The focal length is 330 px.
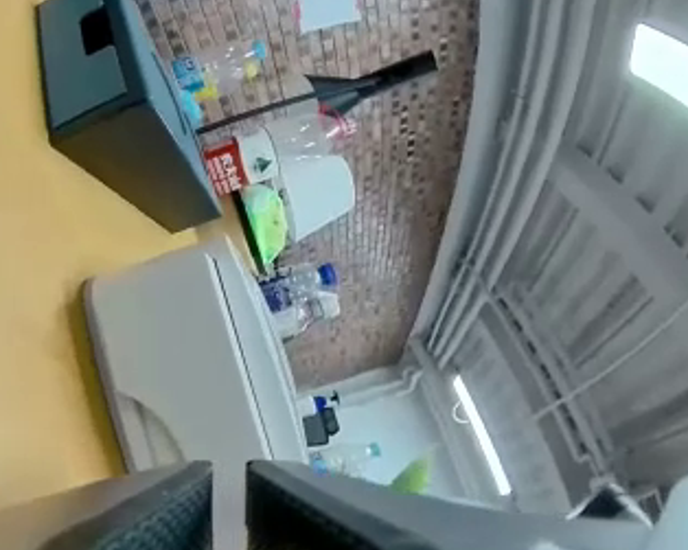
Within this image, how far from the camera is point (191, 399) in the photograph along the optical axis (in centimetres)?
12.3

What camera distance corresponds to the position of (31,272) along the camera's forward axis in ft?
0.315

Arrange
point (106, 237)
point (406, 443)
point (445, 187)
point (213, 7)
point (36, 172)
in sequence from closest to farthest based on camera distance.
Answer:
point (36, 172) < point (106, 237) < point (213, 7) < point (445, 187) < point (406, 443)

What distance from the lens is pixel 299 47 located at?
136.1 cm

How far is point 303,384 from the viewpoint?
394.8 centimetres

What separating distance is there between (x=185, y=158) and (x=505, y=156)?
2.355 m

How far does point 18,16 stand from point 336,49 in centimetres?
159.7

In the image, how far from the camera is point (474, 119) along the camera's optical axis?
6.639 feet

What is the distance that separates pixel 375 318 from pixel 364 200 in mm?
1447

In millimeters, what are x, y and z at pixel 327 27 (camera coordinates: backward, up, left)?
(-1350, 1110, -5)

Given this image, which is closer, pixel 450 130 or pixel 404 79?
pixel 404 79

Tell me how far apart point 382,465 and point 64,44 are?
399.1 centimetres

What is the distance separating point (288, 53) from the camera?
4.465 feet

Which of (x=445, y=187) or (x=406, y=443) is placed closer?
(x=445, y=187)

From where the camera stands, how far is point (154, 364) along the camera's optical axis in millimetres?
123

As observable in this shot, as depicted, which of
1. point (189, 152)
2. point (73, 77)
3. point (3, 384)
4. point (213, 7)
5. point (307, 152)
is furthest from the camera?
point (213, 7)

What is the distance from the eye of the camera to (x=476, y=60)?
1.765 m

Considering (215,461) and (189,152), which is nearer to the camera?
(215,461)

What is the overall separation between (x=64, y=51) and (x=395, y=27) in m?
1.743

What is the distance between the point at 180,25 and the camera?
3.532 ft

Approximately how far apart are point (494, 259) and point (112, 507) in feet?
9.529

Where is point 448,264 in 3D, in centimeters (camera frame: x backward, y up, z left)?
(-302.4, 9.6, -90.3)

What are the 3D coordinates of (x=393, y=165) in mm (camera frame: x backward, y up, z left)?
(-2073, 659, -318)
